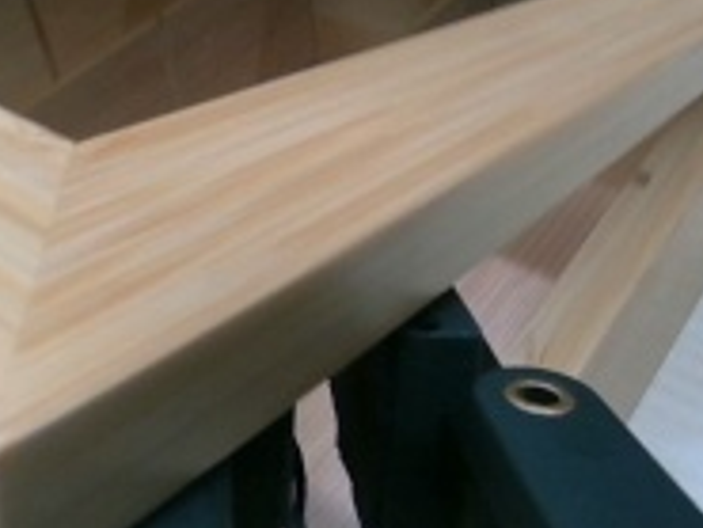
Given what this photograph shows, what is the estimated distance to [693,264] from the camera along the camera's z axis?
0.21 meters

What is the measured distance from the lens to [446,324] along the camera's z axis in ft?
0.27

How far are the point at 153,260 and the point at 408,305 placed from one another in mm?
29

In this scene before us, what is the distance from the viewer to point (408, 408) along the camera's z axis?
0.08 metres

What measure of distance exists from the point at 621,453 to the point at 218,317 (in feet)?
0.11

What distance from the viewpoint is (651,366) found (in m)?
0.22

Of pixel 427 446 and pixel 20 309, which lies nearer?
pixel 20 309

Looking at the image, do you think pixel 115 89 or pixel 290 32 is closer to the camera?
pixel 115 89

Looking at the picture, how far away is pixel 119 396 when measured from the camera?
5.2cm

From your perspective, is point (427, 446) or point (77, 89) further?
point (77, 89)

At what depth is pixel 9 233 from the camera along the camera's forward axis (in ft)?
0.21

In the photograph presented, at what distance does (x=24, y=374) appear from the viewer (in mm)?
51

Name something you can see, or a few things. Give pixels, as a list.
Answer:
- lid [55, 214]

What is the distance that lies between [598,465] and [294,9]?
242 mm

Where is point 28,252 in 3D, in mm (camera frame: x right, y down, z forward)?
(-25, -1, 61)

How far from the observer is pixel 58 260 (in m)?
0.06

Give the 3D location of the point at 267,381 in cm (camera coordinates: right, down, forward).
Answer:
(-0.7, 0.9, 6.6)
